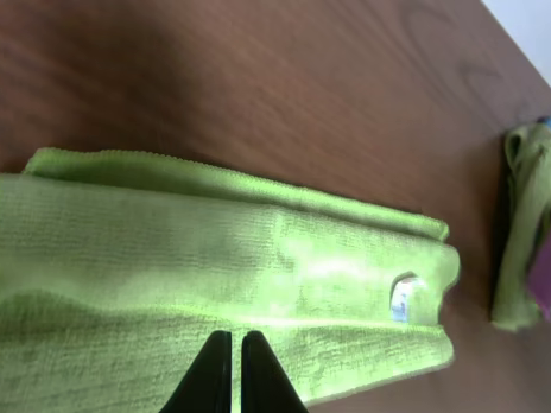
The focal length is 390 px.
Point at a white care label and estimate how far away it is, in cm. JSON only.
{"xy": [404, 288], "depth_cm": 27.2}
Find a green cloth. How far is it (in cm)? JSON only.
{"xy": [145, 249], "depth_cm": 15.8}
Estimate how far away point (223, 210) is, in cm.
18.3
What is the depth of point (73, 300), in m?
0.15
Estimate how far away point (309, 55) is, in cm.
25.5
